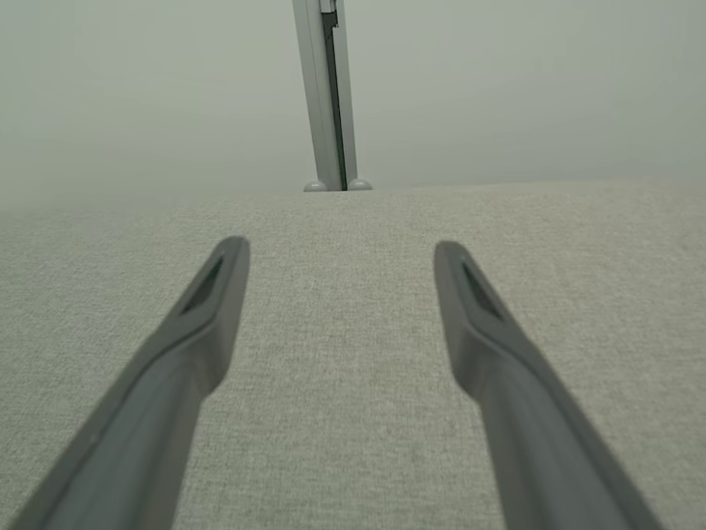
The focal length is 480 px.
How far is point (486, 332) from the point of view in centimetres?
8.1

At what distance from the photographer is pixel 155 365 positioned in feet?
0.239

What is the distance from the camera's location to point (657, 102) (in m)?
0.598

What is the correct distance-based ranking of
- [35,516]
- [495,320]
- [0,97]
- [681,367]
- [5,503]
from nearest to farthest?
[35,516] < [495,320] < [5,503] < [681,367] < [0,97]

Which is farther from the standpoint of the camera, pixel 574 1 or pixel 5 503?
pixel 574 1

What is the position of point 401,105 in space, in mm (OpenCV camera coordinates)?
(68, -226, 650)

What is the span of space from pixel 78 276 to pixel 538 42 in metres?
0.577

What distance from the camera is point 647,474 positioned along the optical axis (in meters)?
0.185

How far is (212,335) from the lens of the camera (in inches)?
3.19

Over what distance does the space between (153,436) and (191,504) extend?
14.7 cm

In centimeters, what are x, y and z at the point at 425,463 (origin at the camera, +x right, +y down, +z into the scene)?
(2.9, 7.9, 19.5)

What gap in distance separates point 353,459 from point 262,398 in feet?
0.176

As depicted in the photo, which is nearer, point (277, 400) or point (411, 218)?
point (277, 400)

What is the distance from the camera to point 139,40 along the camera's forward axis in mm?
635

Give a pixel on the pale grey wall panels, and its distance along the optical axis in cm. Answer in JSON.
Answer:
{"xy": [601, 30], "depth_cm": 56.0}

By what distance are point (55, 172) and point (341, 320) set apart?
2.422 ft

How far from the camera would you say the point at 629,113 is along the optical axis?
61.2 cm

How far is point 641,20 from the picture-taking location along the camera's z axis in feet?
1.797
